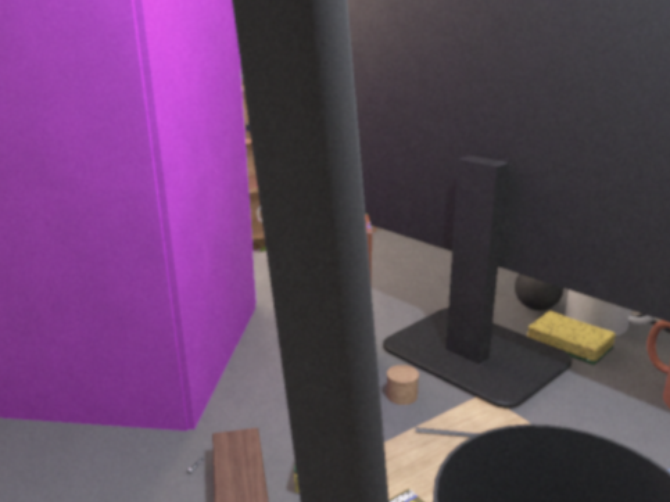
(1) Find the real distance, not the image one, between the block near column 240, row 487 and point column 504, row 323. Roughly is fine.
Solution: 518 mm
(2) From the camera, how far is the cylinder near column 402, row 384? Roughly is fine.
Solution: 768 mm
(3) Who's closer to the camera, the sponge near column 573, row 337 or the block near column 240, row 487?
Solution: the block
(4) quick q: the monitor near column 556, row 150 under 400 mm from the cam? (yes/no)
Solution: no
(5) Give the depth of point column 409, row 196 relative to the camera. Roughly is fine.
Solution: 891 mm
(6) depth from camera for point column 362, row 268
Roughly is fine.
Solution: 268 mm
